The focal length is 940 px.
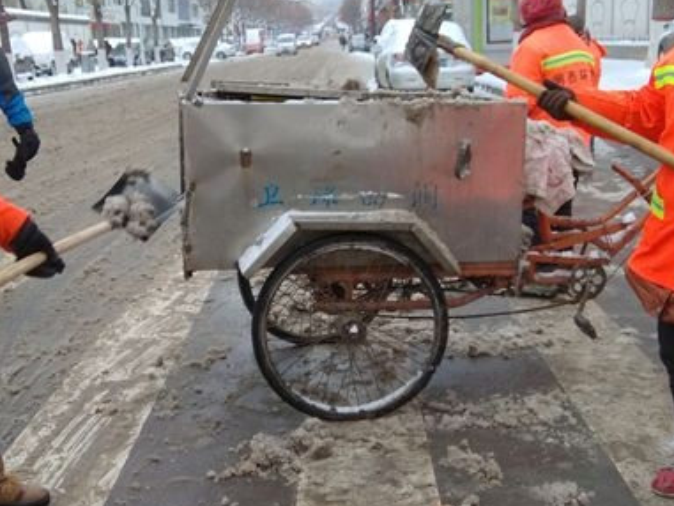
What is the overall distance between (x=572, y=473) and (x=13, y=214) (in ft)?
7.60

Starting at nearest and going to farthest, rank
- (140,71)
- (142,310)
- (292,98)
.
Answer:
(292,98) → (142,310) → (140,71)

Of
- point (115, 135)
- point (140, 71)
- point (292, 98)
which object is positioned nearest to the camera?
point (292, 98)

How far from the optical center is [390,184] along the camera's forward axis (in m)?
4.00

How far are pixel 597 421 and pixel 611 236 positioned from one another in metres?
1.01

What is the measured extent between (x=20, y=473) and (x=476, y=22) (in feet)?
95.6

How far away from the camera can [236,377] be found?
468 cm

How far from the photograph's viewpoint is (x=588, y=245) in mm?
4731

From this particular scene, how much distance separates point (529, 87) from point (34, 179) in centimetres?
817

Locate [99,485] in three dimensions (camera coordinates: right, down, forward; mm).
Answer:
(-922, 903, 3637)

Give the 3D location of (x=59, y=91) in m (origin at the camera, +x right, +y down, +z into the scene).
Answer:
(-9.99, -5.82, 33.47)

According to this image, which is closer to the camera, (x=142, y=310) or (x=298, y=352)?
(x=298, y=352)

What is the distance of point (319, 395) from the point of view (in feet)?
13.8

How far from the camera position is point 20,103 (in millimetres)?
5711

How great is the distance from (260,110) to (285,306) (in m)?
0.99

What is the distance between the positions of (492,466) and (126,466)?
57.4 inches

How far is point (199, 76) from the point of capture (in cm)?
400

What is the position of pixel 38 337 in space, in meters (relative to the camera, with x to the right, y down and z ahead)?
(-1.73, 0.49, 5.39)

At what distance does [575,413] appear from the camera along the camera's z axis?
4201 mm

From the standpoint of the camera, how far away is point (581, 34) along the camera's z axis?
231 inches

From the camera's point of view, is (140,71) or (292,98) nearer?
(292,98)

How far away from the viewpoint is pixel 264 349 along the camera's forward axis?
13.2 feet

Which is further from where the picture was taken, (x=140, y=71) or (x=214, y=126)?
(x=140, y=71)
